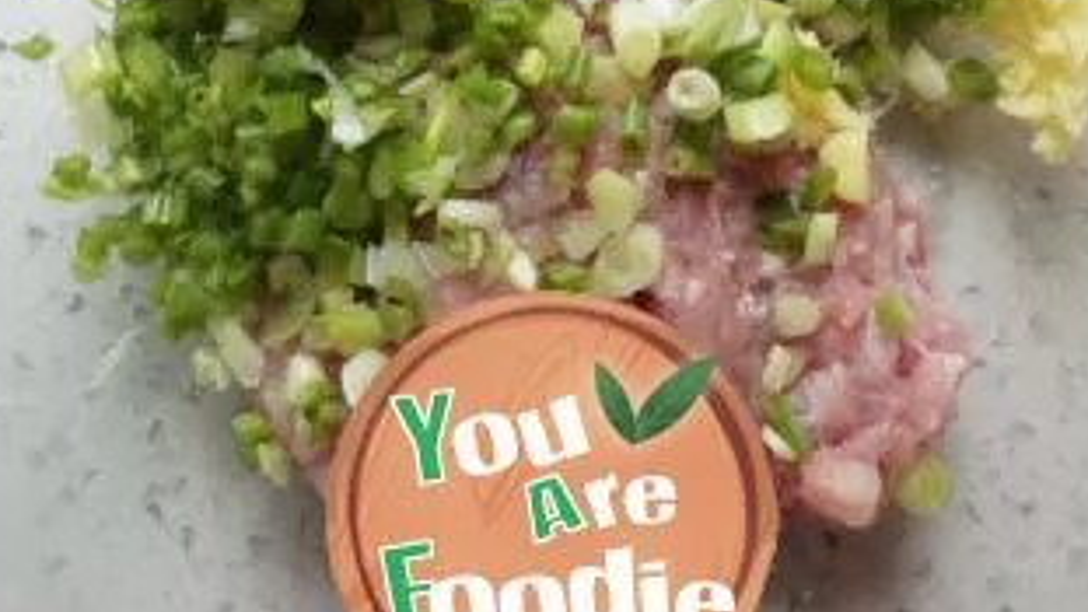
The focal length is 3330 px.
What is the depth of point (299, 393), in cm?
40.7
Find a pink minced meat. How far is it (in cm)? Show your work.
Pixel: (743, 285)
Edges: (526, 152), (946, 424)
Size in pixels = √((946 - 526)² + (424 - 152)²) = 500 px
Actual size ≈ 6.2 cm
Depth = focal length · actual size / size in pixels = 3330 · 6.2 / 500 = 41.3 cm
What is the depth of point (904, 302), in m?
0.416
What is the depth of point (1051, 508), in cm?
42.1
